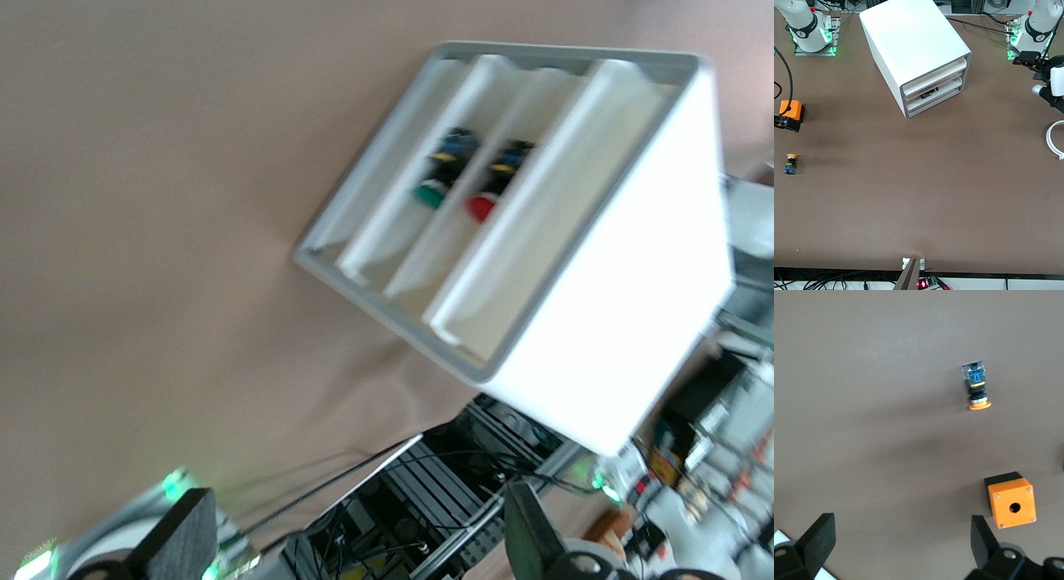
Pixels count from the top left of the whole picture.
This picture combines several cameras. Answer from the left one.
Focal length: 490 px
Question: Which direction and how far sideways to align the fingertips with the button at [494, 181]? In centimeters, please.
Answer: Right: 9.8 cm.

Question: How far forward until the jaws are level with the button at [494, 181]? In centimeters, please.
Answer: 28.2 cm.

